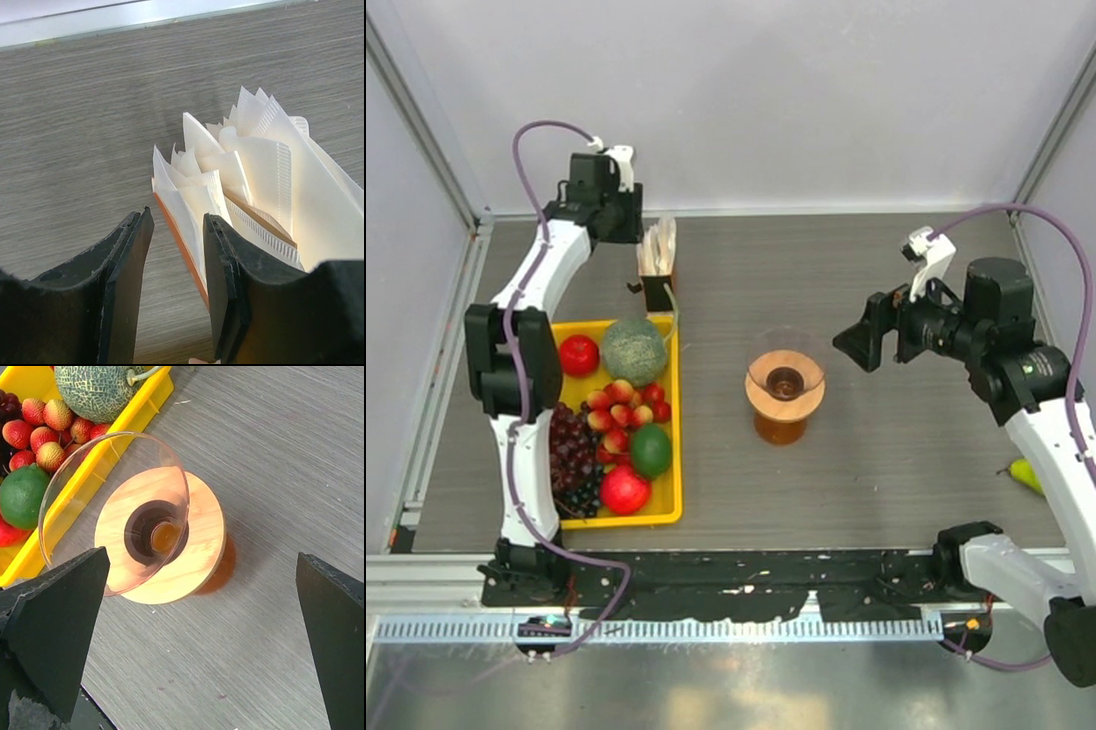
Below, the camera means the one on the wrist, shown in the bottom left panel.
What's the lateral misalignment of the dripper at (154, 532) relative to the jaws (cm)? left: 4.3 centimeters
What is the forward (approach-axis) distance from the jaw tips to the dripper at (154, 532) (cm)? about 10.3 centimeters
